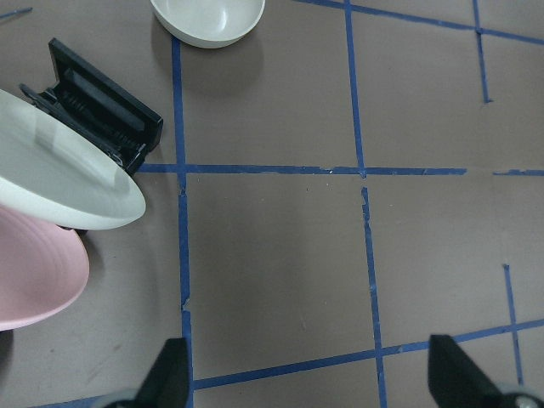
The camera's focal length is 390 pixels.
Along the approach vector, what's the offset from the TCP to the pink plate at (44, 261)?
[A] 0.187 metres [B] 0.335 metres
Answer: [A]
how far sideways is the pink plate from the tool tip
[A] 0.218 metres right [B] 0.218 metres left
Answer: [B]
